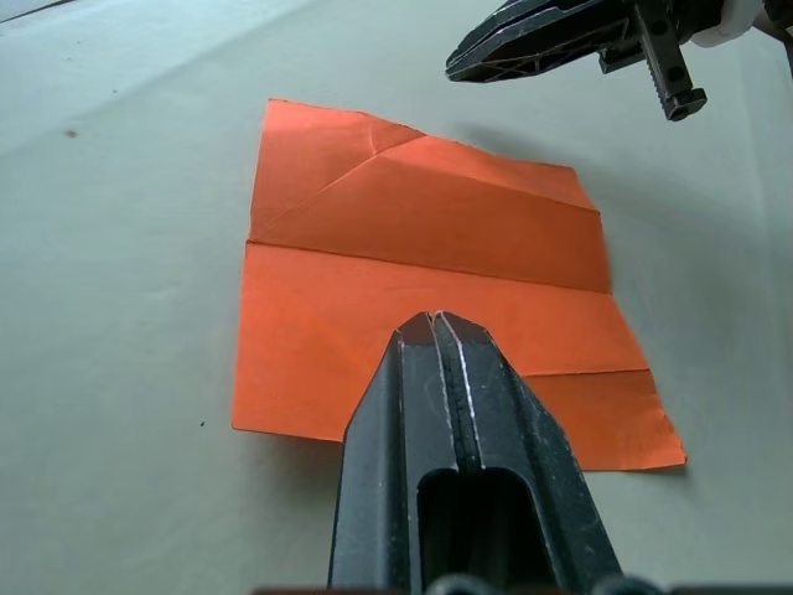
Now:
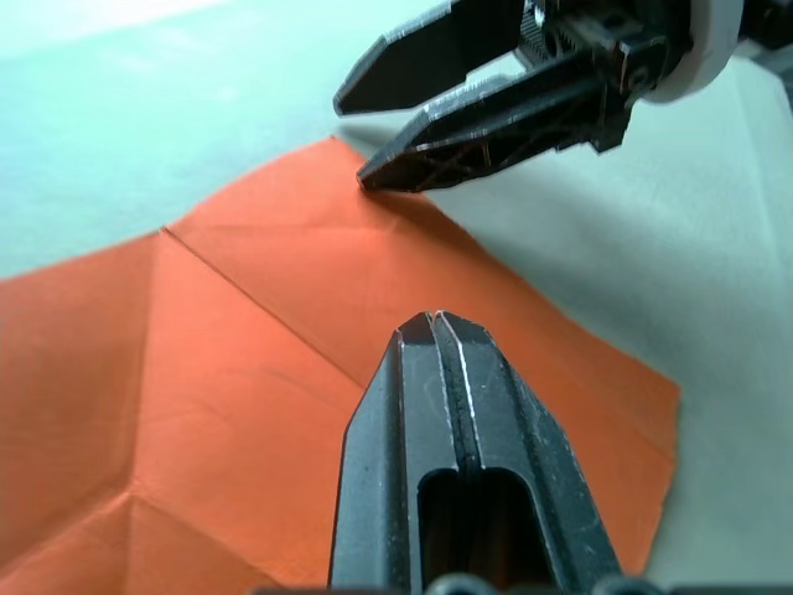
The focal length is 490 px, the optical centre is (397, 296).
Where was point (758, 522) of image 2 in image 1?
[733, 468]
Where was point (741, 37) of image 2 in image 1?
moved
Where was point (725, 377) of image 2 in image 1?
[710, 350]
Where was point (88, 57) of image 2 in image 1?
[156, 103]
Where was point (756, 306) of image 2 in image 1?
[741, 285]
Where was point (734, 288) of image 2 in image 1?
[721, 269]
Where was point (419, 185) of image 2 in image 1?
moved
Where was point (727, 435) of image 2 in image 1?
[710, 399]
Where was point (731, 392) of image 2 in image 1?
[715, 363]
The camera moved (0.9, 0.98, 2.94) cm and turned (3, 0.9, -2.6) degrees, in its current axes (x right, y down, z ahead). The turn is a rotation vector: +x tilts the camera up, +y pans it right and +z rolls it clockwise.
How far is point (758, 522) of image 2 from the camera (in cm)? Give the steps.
Match in image 1: (733, 468)
Lens distortion: small
Without the rotation = (733, 468) rotated by (-3, -0.9, 2.6) degrees = (720, 511)
Shift in x = 720 − 758 = -38 px
Pixels from centre = 720 − 397 = 323 px
Depth = (focal length × move right − pixels from centre × move ahead) / shift = (490 × 0.9 − 323 × 2.94) / (-38) = (441 − 949.62) / (-38) = -508.62 / (-38) = 13.4 cm
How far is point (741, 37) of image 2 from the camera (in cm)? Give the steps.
Match in image 1: it moved, so can't triangulate
Depth by eye ≈ 13.8 cm
